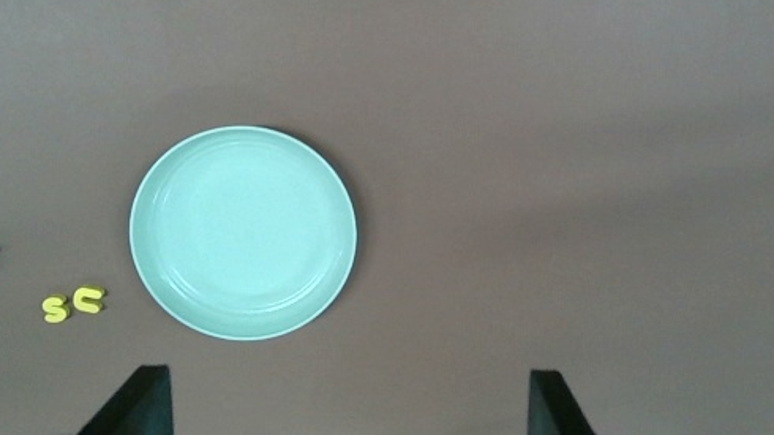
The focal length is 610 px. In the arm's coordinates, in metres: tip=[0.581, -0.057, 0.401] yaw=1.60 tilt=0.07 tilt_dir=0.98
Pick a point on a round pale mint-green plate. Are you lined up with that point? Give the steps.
Round pale mint-green plate: at (242, 228)
Spot straight below the gripper: (352, 156)
Offset right in the picture ~ -0.103 m
Offset up in the picture ~ -0.064 m
Picture right, in the arm's axes = (cos(yaw), sin(yaw)) = (cos(1.60), sin(1.60)) = (-0.029, 1.000)
Picture up, in the arm's axes = (-sin(yaw), cos(yaw)) = (-1.000, -0.029)
Move = offset right * picture right + offset up * picture up = -0.103 * (-0.029, 1.000) + (-0.064) * (-1.000, -0.029) = (0.067, -0.101) m
Target = tip + move = (0.581, -0.057) + (0.067, -0.101) = (0.648, -0.158) m
Length of the move = sqrt(0.067**2 + (-0.101)**2) = 0.121 m
Lined up (within 0.02 m)? 0.121 >= 0.02, so no
